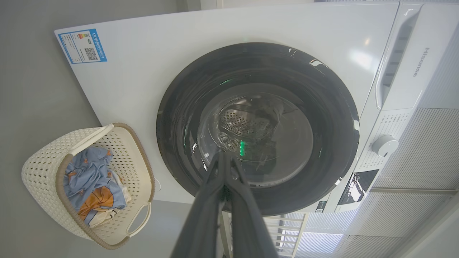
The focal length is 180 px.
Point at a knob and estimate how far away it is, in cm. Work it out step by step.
Position in the image: (384, 145)
Opposite edges: (377, 153), (393, 137)
Size in pixels = sqrt((393 - 377)^2 + (153 - 137)^2) = 23 px
Real size ≈ 5.0 cm
Depth = focal length * real size / size in pixels = 180 * 5.0 / 23 = 39.1 cm
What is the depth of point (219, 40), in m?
0.341
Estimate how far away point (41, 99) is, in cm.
36.6
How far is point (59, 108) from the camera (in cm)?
40.5
